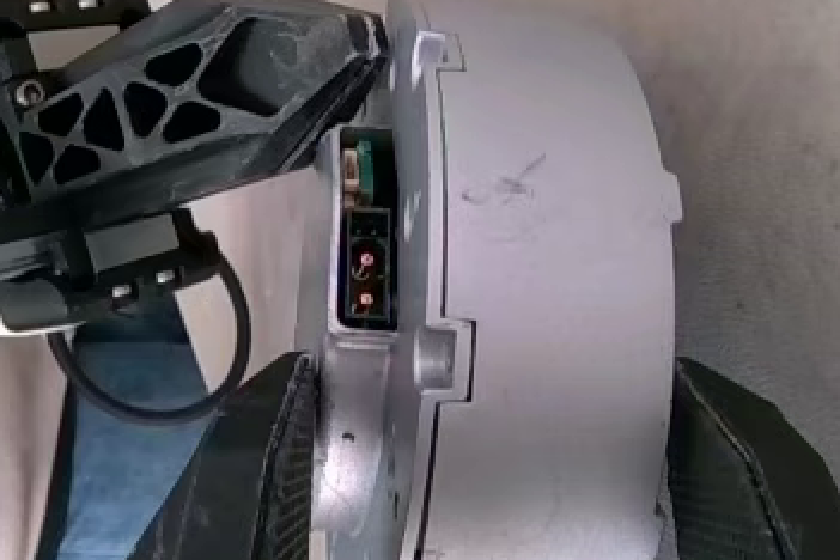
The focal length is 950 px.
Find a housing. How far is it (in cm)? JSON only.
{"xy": [563, 341], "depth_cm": 8.4}
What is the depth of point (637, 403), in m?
0.084
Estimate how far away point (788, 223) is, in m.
0.114
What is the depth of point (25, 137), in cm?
15.1
